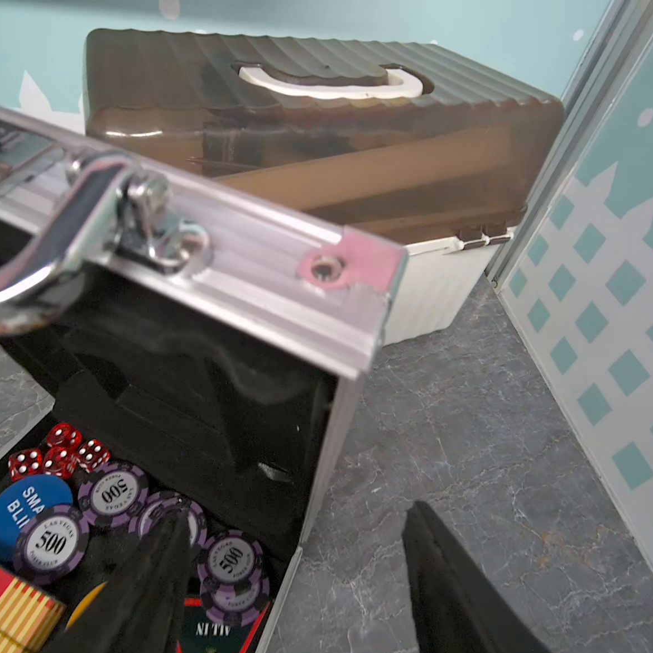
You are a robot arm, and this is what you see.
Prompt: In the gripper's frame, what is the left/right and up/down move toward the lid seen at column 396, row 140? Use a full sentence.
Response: Aligning the claw with the lid seen at column 396, row 140 in the gripper's frame takes 0.063 meters to the right and 0.079 meters up.

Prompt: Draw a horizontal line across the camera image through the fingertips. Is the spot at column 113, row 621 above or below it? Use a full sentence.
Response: The spot at column 113, row 621 appears below the fingertips in the camera image.

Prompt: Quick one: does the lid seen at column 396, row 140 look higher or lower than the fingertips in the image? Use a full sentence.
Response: The lid seen at column 396, row 140 is higher in the image.

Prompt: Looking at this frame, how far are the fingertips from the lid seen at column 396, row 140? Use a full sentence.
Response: The Euclidean distance from the gripper fingertips to the lid seen at column 396, row 140 is 0.220 meters.

